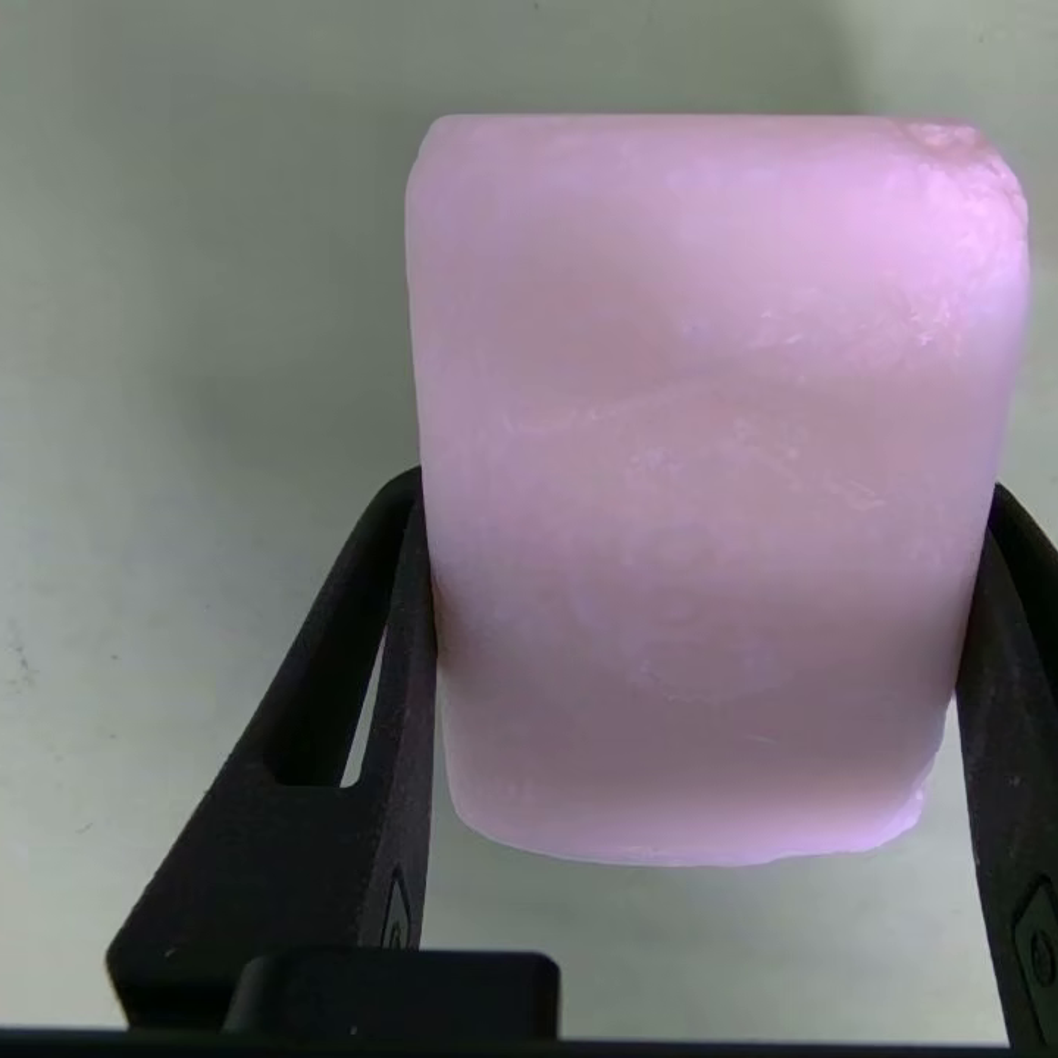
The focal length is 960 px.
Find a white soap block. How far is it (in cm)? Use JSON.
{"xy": [719, 291], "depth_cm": 9.1}
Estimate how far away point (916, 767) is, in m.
0.113
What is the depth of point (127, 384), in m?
0.143
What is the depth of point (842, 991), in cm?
18.9
